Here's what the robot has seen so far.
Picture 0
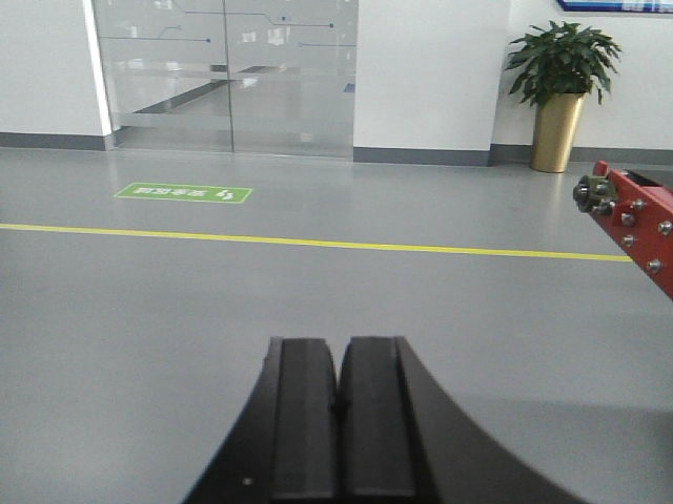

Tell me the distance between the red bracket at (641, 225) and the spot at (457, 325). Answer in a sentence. The segment joining the red bracket at (641, 225) and the spot at (457, 325) has a length of 3 ft.
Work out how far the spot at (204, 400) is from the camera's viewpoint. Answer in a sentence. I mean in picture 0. The camera sees the spot at (204, 400) at a depth of 5 ft.
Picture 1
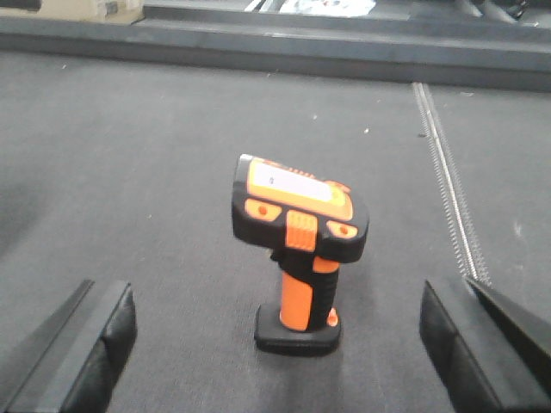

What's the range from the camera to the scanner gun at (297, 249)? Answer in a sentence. Judging by eye, the scanner gun at (297, 249) is 1 ft from the camera.
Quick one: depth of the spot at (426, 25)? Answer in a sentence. Along the camera's viewing axis, the spot at (426, 25) is 3 ft out.
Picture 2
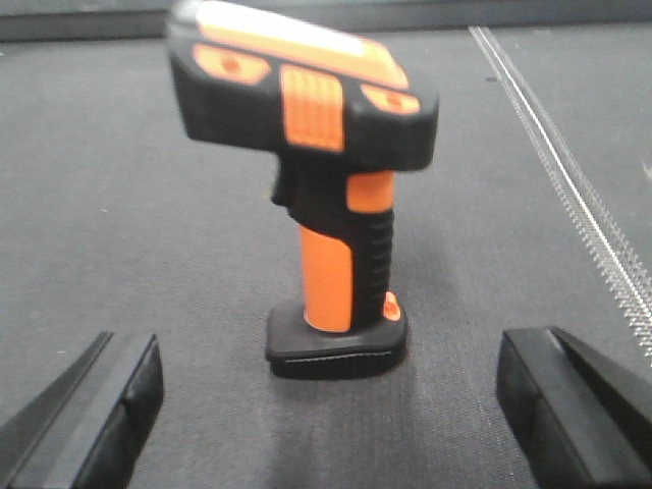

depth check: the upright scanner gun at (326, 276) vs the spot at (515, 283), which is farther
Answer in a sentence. Ranking the upright scanner gun at (326, 276) and the spot at (515, 283) by depth, the farther comes out as the spot at (515, 283).
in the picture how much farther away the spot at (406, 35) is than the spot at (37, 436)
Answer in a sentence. The extra depth of the spot at (406, 35) over the spot at (37, 436) is 2 ft.
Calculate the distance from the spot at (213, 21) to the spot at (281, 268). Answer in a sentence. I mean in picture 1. The spot at (213, 21) and the spot at (281, 268) are 3 ft apart.
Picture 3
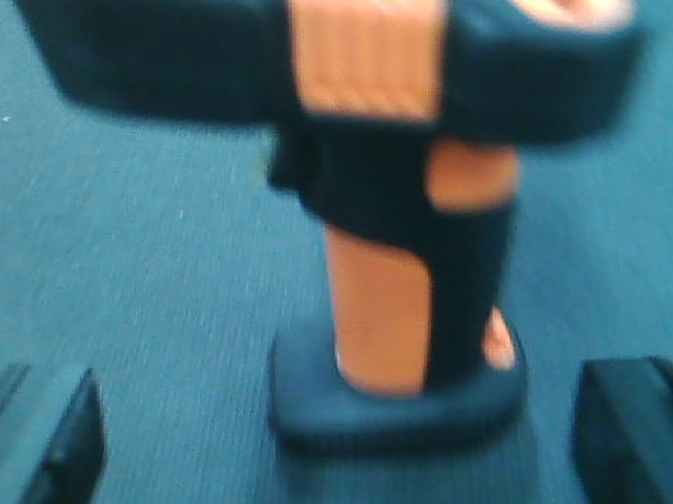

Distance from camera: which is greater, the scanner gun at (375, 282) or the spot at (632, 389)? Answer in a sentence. Depth comparison of the scanner gun at (375, 282) and the spot at (632, 389): the farther is the scanner gun at (375, 282).
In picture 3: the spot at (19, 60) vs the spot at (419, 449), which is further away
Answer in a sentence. Between the spot at (19, 60) and the spot at (419, 449), the greater distance from the camera belongs to the spot at (19, 60).
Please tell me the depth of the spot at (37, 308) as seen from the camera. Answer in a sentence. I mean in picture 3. The estimated depth of the spot at (37, 308) from the camera is 1 ft.
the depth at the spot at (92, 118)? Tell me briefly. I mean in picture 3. The spot at (92, 118) is at a depth of 1 ft.
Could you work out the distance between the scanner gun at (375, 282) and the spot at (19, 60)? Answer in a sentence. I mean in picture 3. Going straight from the scanner gun at (375, 282) to the spot at (19, 60) covers 1 ft.
